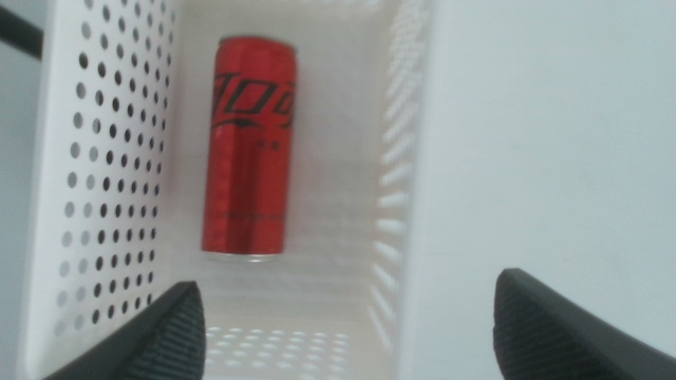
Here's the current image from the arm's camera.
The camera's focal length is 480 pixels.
**Question:** Camera-to-red can at (251, 148) range in cm? Roughly is fine.
**Answer:** 28cm

**Question:** Tell me the actual length of the red can at (251, 148). In cm, please. Roughly is fine.
**Answer:** 13cm

**Question:** What's the grasp width for the red can at (251, 148) in cm? Roughly is fine.
**Answer:** 5cm

